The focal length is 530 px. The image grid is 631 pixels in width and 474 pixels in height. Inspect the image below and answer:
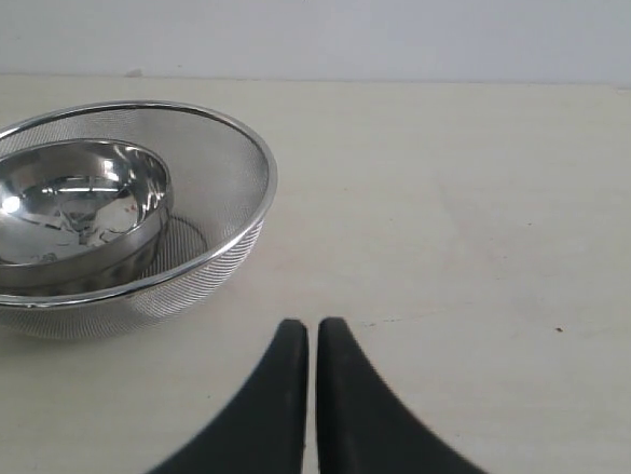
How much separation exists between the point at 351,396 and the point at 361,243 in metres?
0.336

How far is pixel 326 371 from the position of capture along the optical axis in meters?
0.094

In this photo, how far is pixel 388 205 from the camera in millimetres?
460

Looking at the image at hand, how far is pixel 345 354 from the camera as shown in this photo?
0.100 meters

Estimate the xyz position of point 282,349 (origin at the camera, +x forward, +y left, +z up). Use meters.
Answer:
(0.101, 0.006, -0.021)

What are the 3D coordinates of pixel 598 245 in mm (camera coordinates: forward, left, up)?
(424, -223, -7)

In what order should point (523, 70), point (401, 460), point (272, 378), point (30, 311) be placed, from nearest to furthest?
point (401, 460) < point (272, 378) < point (30, 311) < point (523, 70)

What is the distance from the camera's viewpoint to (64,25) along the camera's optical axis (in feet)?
2.020

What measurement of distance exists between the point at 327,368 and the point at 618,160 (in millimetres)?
537

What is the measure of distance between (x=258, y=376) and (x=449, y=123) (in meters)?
0.538

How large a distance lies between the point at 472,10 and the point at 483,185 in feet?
0.841

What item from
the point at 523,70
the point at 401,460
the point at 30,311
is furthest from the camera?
the point at 523,70

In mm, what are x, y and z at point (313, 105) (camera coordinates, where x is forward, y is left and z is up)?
(612, 3, 153)

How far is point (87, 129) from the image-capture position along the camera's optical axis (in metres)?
0.415

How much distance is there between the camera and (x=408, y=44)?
644mm

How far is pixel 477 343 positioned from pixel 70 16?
56.9cm

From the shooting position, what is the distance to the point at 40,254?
356mm

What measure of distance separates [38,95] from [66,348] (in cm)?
39.5

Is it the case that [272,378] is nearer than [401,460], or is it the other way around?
[401,460]

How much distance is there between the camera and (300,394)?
88 mm

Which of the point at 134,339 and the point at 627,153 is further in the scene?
the point at 627,153

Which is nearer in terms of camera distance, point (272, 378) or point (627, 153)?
point (272, 378)

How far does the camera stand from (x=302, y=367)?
96mm
